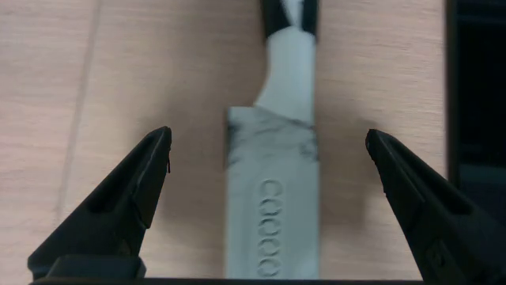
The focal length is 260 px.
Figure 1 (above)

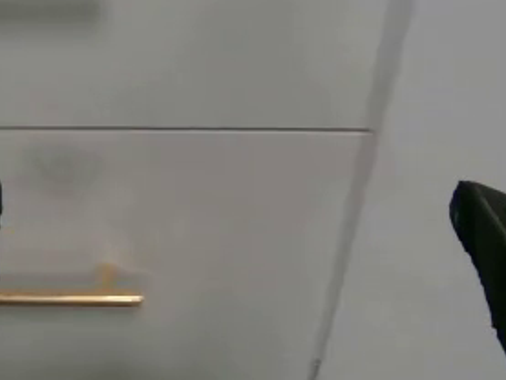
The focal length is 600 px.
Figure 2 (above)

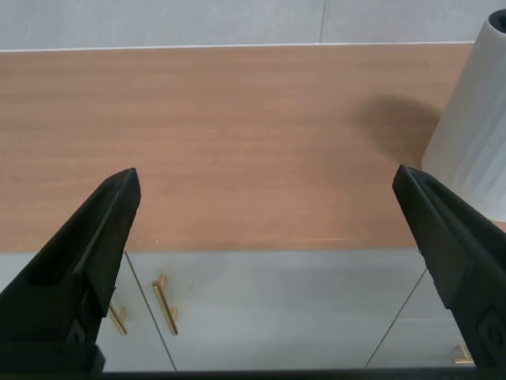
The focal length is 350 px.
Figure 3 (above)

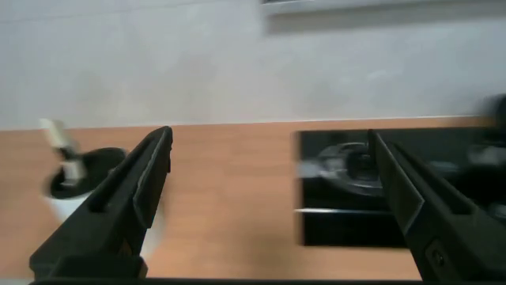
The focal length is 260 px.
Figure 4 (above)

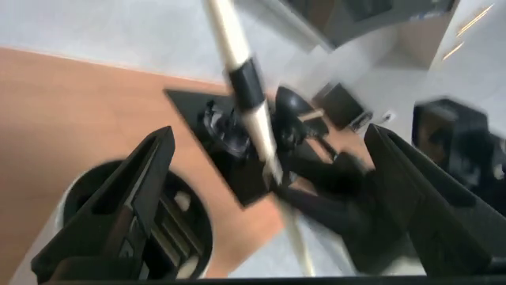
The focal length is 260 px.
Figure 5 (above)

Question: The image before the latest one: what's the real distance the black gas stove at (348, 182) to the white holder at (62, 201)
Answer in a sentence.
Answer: Going straight from the black gas stove at (348, 182) to the white holder at (62, 201) covers 568 mm.

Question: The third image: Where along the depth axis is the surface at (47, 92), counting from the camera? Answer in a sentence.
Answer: Along the camera's viewing axis, the surface at (47, 92) is 643 mm out.

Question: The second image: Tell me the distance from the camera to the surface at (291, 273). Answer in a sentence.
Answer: The camera sees the surface at (291, 273) at a depth of 359 mm.

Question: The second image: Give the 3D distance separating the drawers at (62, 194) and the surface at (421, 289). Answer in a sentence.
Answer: The Euclidean distance from the drawers at (62, 194) to the surface at (421, 289) measures 224 mm.

